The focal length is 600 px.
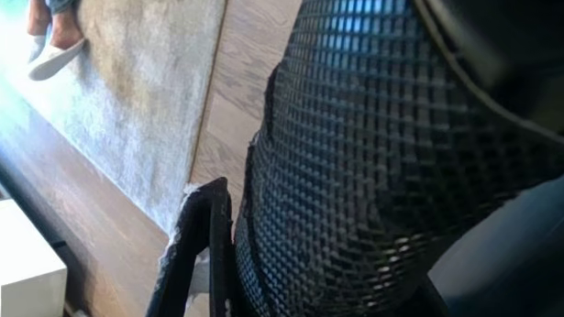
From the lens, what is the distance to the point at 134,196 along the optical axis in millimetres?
2312

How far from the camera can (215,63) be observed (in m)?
1.87

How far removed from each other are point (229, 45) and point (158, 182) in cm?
64.0

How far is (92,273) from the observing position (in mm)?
2688

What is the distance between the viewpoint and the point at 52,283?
2653mm

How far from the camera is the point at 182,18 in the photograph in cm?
194.1

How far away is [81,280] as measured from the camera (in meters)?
2.81

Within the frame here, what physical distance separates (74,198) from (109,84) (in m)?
0.67

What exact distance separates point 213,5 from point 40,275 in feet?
4.98

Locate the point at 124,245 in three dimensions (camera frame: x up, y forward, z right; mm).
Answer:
(-368, 2432, -667)

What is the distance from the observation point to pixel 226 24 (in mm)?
1811

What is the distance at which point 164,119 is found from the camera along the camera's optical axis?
2.10 metres

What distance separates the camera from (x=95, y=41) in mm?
2340

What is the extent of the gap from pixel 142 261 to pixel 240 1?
1.13m

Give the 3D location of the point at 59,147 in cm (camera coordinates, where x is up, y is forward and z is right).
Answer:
(5.5, 271.1, -104.2)

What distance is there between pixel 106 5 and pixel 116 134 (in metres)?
0.48

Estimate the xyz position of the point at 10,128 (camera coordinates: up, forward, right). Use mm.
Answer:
(161, 3074, -1446)
